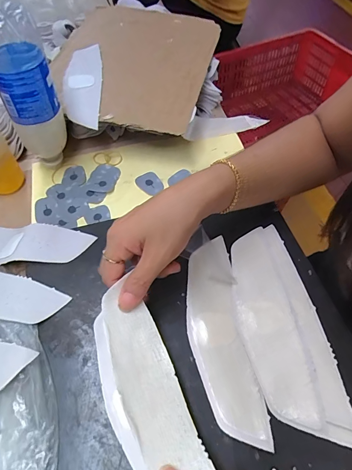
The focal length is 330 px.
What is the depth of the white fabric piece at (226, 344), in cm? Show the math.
Edge pixels: (205, 242), (256, 447)
Physical size ~ 20.7 cm
Size in the image = sqrt((256 - 205)**2 + (447 - 242)**2) = 211 px
Depth = focal length * physical size / size in the image = 330 * 20.7 / 211 = 32.4 cm
